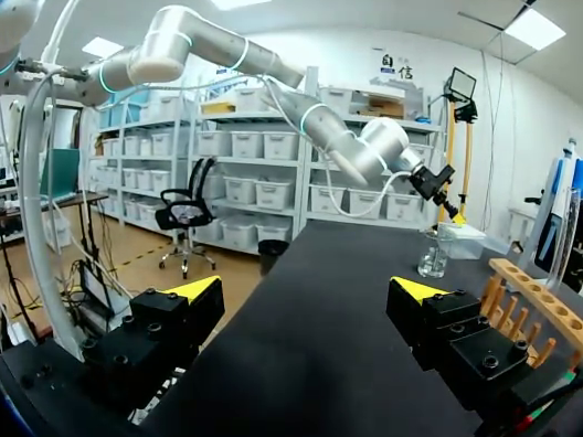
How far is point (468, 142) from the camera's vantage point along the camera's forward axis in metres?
1.528

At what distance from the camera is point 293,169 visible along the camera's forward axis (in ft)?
7.398

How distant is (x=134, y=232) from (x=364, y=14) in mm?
3734

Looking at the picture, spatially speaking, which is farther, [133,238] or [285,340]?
[133,238]

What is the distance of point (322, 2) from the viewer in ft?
5.076

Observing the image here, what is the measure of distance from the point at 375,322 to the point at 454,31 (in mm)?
2906

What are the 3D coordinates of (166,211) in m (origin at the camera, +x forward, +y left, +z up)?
(1.661, 0.995, 0.039)

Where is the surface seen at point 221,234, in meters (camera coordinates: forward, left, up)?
(2.228, 0.691, -0.164)

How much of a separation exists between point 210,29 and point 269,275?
0.563 meters

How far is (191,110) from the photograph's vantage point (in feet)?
7.241

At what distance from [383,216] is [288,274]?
165.8 cm

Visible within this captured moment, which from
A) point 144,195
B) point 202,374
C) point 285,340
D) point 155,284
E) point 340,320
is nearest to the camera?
point 202,374

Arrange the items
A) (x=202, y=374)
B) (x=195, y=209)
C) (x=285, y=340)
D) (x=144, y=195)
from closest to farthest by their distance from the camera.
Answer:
(x=202, y=374) < (x=285, y=340) < (x=195, y=209) < (x=144, y=195)

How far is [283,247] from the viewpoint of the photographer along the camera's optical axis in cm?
202.7

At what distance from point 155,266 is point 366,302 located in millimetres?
2022

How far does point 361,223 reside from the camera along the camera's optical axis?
185.6cm

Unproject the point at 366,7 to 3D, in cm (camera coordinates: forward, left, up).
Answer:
(149.9, -70.6, 207.7)

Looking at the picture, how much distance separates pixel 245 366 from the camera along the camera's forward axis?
7.71 inches

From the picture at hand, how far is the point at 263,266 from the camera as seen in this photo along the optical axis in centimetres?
185.7

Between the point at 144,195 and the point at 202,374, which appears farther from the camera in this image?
the point at 144,195

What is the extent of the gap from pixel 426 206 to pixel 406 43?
1.839m

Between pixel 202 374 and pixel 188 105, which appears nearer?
pixel 202 374

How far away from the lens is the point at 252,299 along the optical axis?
32.2 cm
